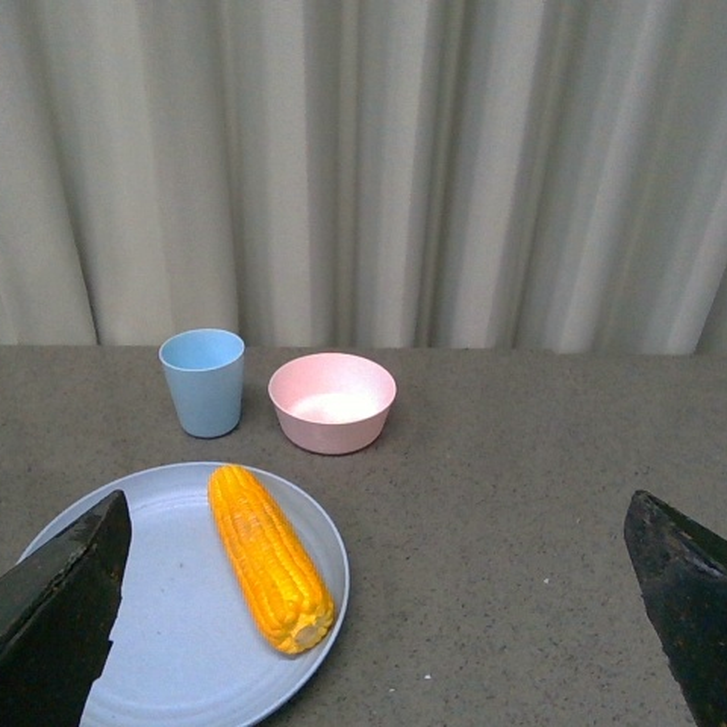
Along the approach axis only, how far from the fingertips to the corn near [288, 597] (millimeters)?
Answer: About 167 mm.
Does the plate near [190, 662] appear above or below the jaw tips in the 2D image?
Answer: The plate near [190, 662] appears below the jaw tips in the 2D image.
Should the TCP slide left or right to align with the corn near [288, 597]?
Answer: Looks like left.
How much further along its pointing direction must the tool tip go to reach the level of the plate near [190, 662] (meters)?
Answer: 0.155 m.
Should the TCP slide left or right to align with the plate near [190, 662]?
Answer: My answer: left.
